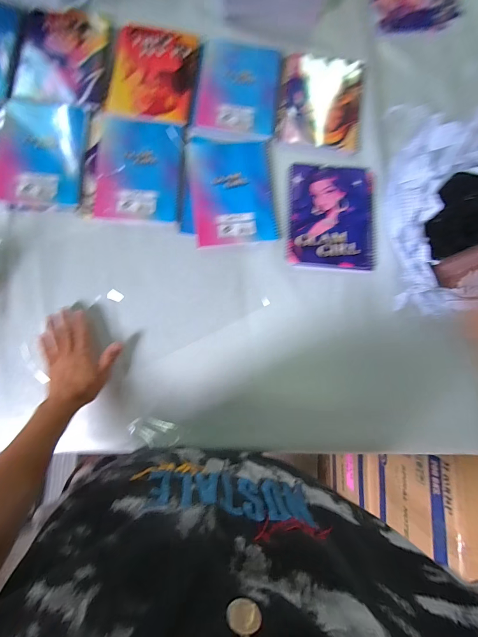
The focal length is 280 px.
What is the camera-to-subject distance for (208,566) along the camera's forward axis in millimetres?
164

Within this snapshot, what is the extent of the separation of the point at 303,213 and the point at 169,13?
0.48 m

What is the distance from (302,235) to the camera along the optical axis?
1.690ft

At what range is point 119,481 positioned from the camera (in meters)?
0.23

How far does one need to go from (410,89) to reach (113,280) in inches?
27.81

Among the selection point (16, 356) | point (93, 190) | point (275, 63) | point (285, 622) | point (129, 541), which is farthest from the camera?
point (275, 63)

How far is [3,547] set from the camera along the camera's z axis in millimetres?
296

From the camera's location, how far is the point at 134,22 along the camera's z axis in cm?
55.7

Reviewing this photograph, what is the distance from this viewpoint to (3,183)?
0.49m

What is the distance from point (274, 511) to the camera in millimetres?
219

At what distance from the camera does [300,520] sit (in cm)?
21.4

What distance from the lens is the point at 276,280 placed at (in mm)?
509

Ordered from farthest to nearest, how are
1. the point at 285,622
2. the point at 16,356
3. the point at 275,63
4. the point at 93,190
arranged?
the point at 275,63 → the point at 93,190 → the point at 16,356 → the point at 285,622

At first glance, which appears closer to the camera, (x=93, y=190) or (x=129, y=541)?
(x=129, y=541)

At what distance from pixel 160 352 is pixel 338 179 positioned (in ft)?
1.49

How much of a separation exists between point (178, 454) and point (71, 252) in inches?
15.94

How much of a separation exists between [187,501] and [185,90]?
66.3cm

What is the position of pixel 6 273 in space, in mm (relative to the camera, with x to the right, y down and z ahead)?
(-393, -76, 479)

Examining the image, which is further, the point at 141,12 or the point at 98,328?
the point at 141,12

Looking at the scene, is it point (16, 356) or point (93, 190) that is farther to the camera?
point (93, 190)

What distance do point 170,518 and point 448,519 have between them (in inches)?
23.70

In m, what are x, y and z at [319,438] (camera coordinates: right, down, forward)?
(0.139, 0.208, 0.488)

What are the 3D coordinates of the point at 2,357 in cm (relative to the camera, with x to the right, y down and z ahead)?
(-38.8, 6.4, 46.5)
